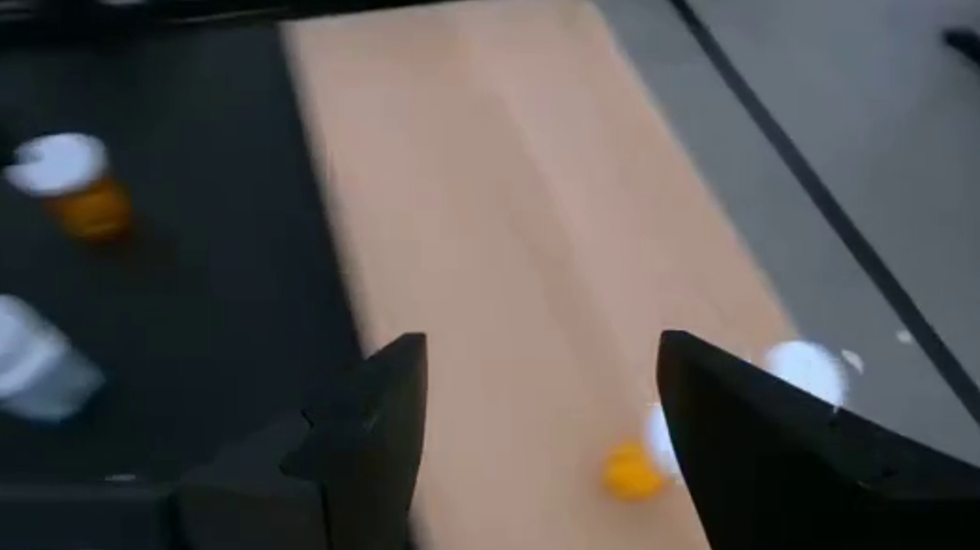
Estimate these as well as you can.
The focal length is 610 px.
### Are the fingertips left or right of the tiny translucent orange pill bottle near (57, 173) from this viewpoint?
Right

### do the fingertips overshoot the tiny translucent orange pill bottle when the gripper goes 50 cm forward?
Yes

